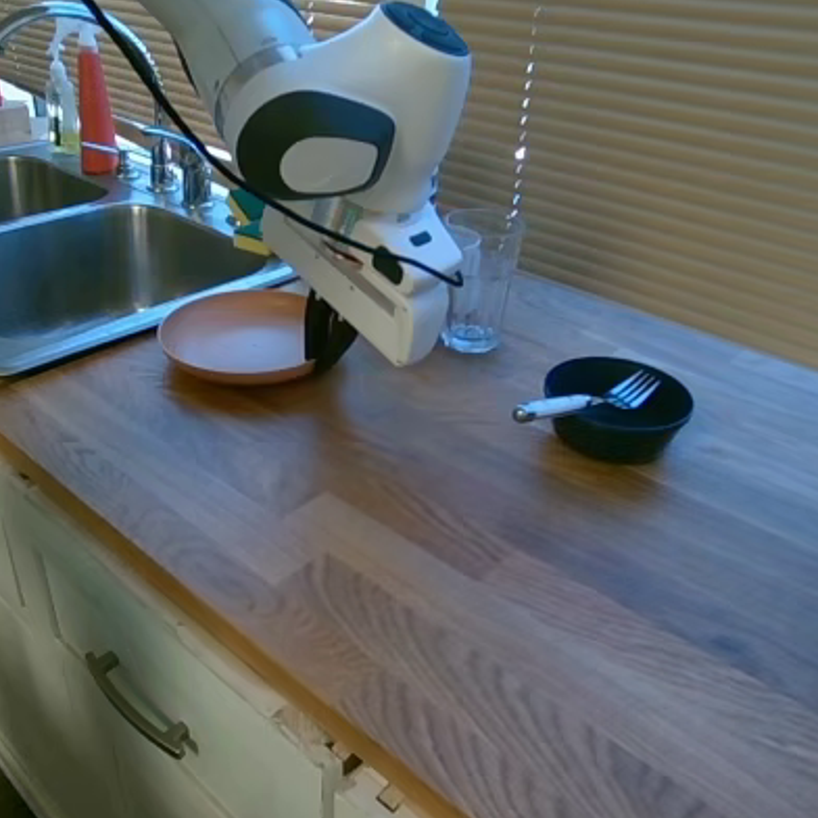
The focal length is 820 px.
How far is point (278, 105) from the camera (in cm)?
50.8
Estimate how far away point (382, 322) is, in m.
0.67
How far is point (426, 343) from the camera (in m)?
0.66
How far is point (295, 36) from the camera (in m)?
0.55
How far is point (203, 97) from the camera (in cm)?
57.2
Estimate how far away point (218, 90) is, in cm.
54.8
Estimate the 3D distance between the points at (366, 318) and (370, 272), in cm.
5.2
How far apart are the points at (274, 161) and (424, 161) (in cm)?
11.8
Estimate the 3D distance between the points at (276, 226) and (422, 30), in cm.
24.3
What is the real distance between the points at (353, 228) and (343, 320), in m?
0.12
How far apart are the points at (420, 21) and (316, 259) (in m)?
0.23
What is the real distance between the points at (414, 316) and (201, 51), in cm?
24.3
